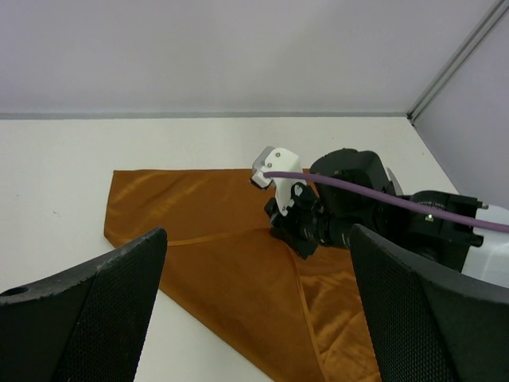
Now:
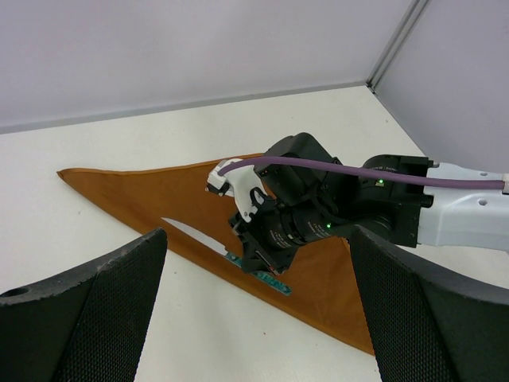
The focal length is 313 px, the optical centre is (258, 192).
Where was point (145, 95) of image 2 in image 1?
[201, 101]
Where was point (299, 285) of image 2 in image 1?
[321, 294]
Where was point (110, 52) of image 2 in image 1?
[178, 60]
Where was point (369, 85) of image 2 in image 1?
[409, 117]
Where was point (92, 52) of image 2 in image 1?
[164, 58]
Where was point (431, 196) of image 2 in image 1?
moved
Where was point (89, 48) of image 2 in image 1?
[162, 54]
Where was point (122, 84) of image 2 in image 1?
[183, 89]
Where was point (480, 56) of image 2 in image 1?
out of view
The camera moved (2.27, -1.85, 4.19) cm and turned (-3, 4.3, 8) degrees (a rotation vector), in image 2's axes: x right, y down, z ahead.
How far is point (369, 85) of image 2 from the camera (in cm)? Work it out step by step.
In image 1: (409, 117)
Lens distortion: small
Corrected for the turn = (409, 117) rotated by (3, -4.3, -8) degrees = (370, 84)
Parallax in x = 370 − 369 = 1 px, too small to triangulate
Estimated depth ≈ 94.6 cm
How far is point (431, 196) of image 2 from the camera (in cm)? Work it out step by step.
In image 1: it moved, so can't triangulate
Estimated depth ≈ 25.9 cm
